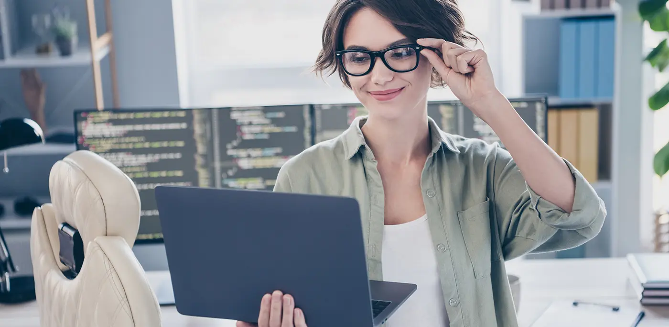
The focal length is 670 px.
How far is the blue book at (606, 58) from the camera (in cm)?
275.0
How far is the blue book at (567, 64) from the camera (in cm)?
278.3
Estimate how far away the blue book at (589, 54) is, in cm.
277.0
